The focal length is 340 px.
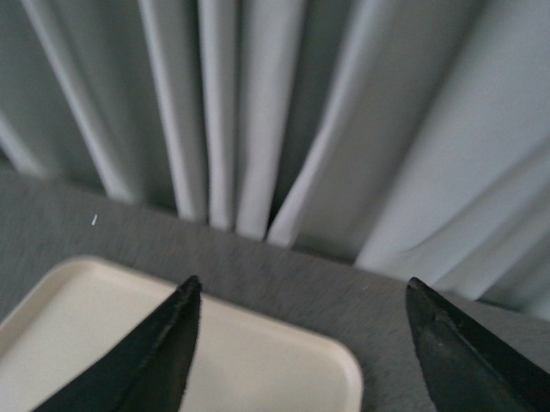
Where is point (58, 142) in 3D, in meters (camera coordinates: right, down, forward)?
(-0.269, -0.084, 0.421)

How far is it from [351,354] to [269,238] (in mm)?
154

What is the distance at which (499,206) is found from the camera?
0.254 m

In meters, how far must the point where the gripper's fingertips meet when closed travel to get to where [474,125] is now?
0.191

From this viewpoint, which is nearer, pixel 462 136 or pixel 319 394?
pixel 462 136

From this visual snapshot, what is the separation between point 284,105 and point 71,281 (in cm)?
27.2

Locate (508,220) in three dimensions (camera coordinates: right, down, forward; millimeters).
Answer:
(179, 8, 261)

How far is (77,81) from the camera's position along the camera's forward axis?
0.993ft

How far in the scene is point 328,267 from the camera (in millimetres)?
378

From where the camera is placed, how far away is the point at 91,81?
310 millimetres

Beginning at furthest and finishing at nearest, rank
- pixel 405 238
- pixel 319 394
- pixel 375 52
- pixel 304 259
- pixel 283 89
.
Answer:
1. pixel 304 259
2. pixel 405 238
3. pixel 319 394
4. pixel 283 89
5. pixel 375 52

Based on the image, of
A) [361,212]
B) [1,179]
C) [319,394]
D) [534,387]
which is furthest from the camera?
[1,179]

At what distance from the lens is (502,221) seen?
262 millimetres

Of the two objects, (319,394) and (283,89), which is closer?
(283,89)

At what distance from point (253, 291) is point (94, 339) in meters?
0.150

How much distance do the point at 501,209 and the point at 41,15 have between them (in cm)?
38.0

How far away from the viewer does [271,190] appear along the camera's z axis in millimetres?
344

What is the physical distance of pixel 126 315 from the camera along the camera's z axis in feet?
1.052

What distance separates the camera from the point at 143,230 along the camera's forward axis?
39.9 centimetres

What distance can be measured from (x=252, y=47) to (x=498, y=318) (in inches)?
13.63

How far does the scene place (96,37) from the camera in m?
0.291

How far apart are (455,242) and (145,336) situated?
11.64 inches

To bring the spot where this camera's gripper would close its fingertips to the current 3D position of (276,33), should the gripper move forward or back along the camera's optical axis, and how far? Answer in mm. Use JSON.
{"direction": "forward", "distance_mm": 125}

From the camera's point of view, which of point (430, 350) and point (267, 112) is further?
point (267, 112)

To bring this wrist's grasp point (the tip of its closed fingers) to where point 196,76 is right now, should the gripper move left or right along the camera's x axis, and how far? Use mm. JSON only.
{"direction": "left", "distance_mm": 72}

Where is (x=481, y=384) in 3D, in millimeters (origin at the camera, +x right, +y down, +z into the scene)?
(43, 36, 71)

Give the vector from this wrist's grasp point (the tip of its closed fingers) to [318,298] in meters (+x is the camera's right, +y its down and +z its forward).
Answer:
(0.036, 0.068, 0.249)
